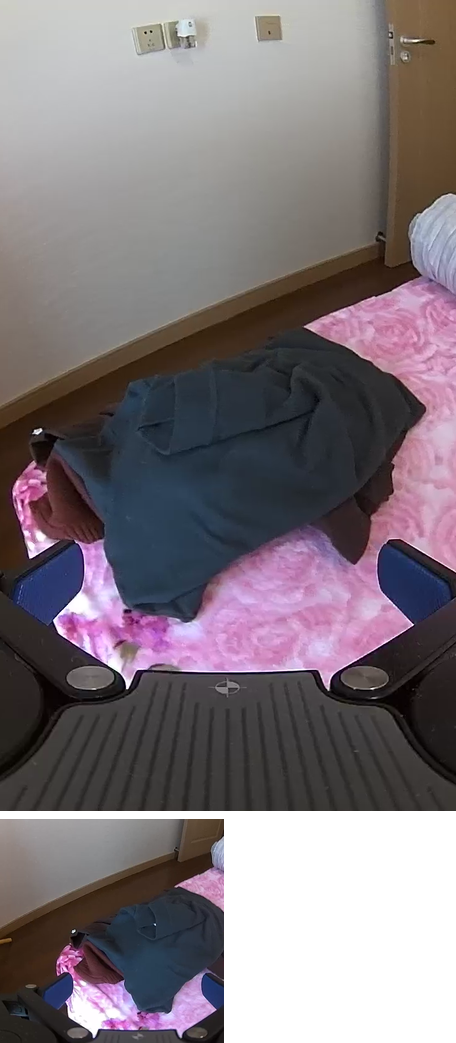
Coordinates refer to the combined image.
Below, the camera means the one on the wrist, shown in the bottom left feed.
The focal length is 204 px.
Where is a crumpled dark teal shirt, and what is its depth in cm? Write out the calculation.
Pixel: (163, 939)
Edges: (135, 905), (194, 976)
Apparent size = √((194 − 135)² + (976 − 905)²) = 92 px
Actual size ≈ 23.6 cm
Distance = focal length × actual size / apparent size = 204 × 23.6 / 92 = 52.3 cm
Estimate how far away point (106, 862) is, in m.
1.54
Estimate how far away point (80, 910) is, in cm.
144.2
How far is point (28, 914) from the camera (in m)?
1.28
